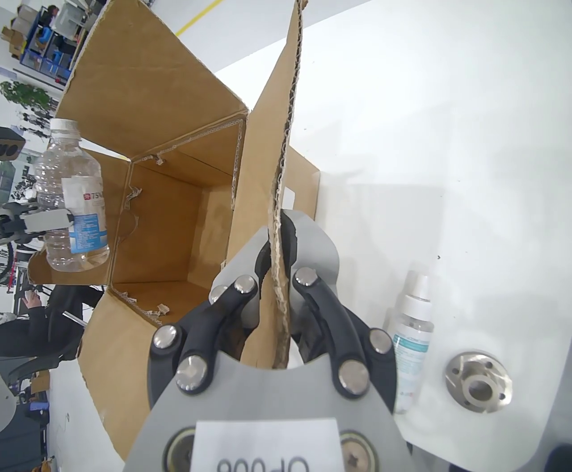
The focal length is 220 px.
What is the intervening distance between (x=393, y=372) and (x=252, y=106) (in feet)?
1.616

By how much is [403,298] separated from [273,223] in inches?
8.55

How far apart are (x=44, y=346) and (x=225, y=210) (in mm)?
1960

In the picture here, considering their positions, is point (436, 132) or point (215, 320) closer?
point (215, 320)

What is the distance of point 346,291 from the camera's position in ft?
0.923

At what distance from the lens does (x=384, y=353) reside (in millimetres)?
65

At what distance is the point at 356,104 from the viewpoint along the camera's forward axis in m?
0.308

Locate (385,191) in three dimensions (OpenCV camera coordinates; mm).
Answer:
(138, -46, 268)

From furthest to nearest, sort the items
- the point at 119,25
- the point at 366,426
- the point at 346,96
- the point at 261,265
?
the point at 346,96 → the point at 119,25 → the point at 261,265 → the point at 366,426

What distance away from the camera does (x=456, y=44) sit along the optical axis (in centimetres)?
23.5

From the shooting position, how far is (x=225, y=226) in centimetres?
43.2

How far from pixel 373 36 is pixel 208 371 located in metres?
0.443

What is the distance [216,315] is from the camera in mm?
74

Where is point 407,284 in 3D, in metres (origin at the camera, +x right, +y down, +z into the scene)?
(0.150, 0.067, 0.239)

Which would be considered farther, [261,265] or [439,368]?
[439,368]

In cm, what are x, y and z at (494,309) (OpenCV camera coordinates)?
(21.2, 8.0, 19.0)

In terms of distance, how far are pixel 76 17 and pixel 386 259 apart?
6.181 meters

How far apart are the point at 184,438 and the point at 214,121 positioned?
10.64 inches

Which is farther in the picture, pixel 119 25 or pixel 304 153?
pixel 304 153

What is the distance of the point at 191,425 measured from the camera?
0.052 m

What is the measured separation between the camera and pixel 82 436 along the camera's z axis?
7.635 feet

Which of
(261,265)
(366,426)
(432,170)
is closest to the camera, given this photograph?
(366,426)

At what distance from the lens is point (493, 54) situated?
0.692ft
